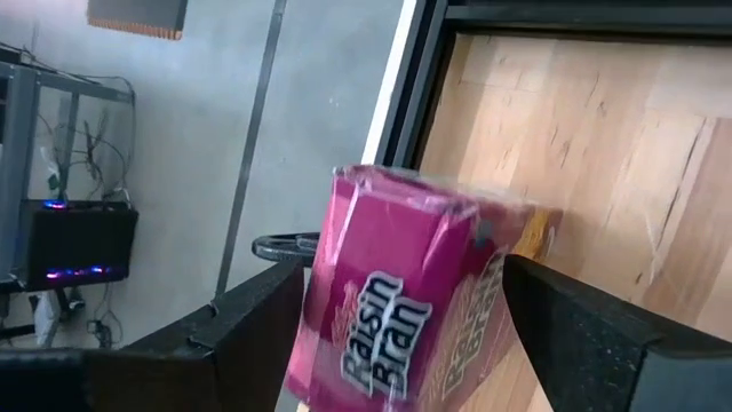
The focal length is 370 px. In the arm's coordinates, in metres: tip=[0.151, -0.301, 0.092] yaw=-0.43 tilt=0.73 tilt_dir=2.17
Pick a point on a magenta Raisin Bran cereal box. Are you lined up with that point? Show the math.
Magenta Raisin Bran cereal box: at (407, 333)
Where the gripper would land if lowered straight down: (409, 269)
Gap right in the picture ≈ 0.013 m
Gap up in the picture ≈ -0.011 m
Picture right, in the arm's axes = (cos(yaw), sin(yaw)) = (cos(-0.43), sin(-0.43)) = (0.909, -0.417)
Picture up, in the arm's axes = (-sin(yaw), cos(yaw)) = (0.417, 0.909)
Move = gap right * picture right + gap up * picture up = 0.013 * (0.909, -0.417) + (-0.011) * (0.417, 0.909) = (0.007, -0.015) m
Target = tip + move = (0.151, -0.301) + (0.007, -0.015) = (0.158, -0.316) m
Distance to move = sqrt(0.007^2 + (-0.015)^2) = 0.017 m
Lined up (within 0.02 m)? 0.017 < 0.02, so yes
